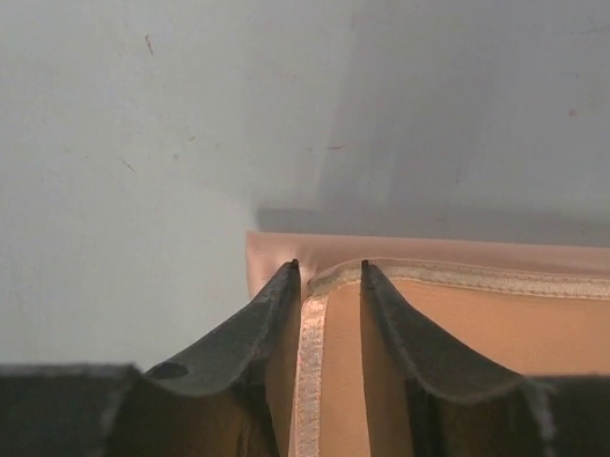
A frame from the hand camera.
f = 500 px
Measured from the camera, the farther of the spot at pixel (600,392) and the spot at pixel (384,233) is the spot at pixel (384,233).
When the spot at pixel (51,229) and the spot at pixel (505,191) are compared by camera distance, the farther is the spot at pixel (51,229).
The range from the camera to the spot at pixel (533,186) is one hundred forty-six millimetres.
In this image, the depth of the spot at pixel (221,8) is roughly one hundred fifty-eight millimetres.
